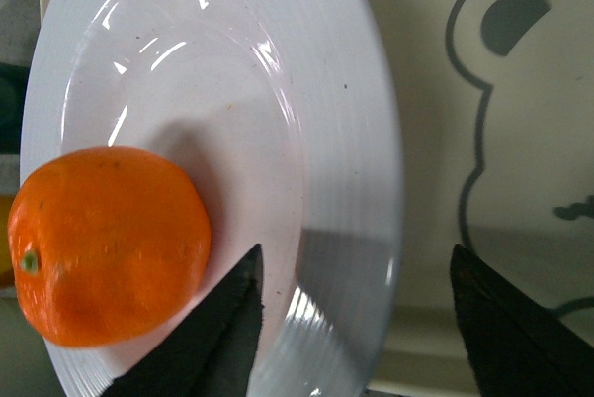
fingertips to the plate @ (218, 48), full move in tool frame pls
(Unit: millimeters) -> 46 millimeters to the left; 34 millimeters up; 77 millimeters forward
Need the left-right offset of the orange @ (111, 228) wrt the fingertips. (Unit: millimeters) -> 71 millimeters to the left
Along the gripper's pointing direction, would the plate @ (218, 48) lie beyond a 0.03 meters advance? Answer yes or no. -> Yes
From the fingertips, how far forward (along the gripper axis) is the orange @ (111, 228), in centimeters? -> 1.9 centimeters
